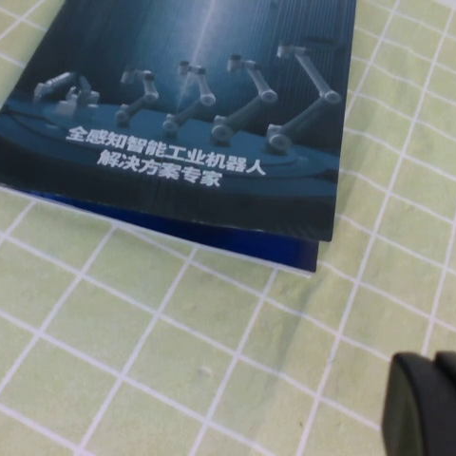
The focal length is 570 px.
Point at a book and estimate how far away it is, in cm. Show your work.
Position in the image: (176, 118)
Opposite edges: (5, 102), (341, 136)
Apparent size = √((341 - 5)² + (136 - 102)²) = 338 px
Real size ≈ 22.3 cm
Distance from the camera = focal length · real size / apparent size = 570 · 22.3 / 338 = 37.6 cm
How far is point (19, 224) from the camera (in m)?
0.329
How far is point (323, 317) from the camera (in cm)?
33.9
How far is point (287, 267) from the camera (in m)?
0.348
